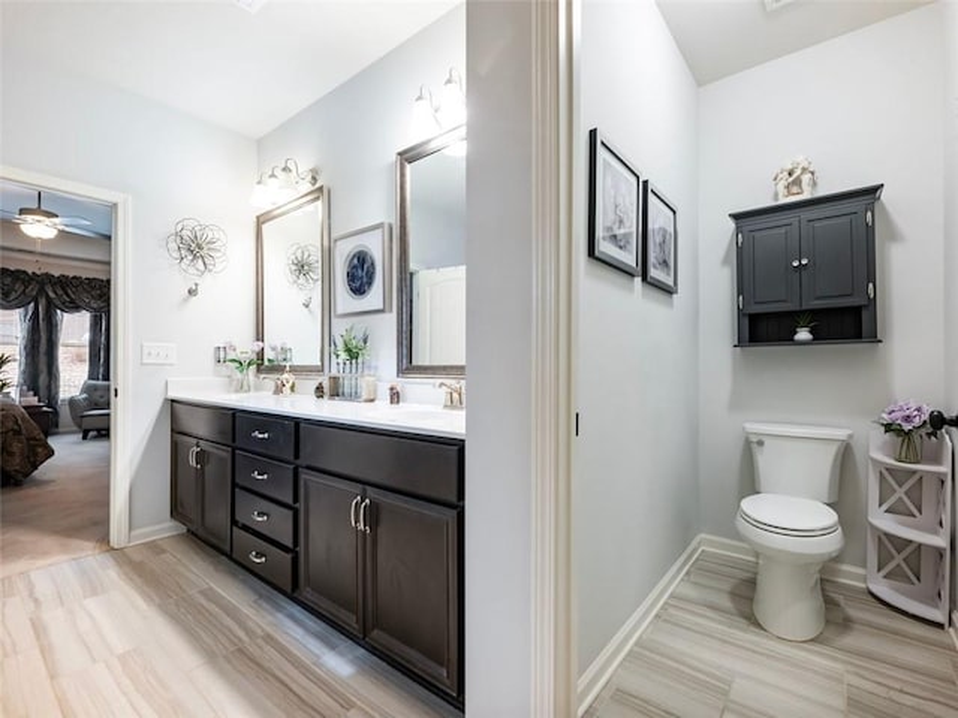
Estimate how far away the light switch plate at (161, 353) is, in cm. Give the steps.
Edge pixels: (141, 353), (176, 353)
Physical size ≈ 21.3 cm
Apparent size = 176 - 141 = 35 px
Focal length ≈ 430 px
Distance from the camera = focal length * physical size / apparent size = 430 * 21.3 / 35 = 261.7 cm
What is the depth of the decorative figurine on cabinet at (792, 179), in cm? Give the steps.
Edge pixels: (772, 180), (817, 180)
Physical size ≈ 21.3 cm
Apparent size = 817 - 772 = 45 px
Distance from the camera = focal length * physical size / apparent size = 430 * 21.3 / 45 = 203.5 cm
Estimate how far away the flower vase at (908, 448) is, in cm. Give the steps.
Edge pixels: (909, 432), (909, 463)
Physical size ≈ 12.4 cm
Apparent size = 463 - 432 = 31 px
Distance from the camera = focal length * physical size / apparent size = 430 * 12.4 / 31 = 172.0 cm
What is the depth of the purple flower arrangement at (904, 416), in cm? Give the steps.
Edge pixels: (876, 421), (930, 414)
Physical size ≈ 21.3 cm
Apparent size = sqrt((930 - 876)^2 + (421 - 414)^2) = 54 px
Distance from the camera = focal length * physical size / apparent size = 430 * 21.3 / 54 = 169.6 cm
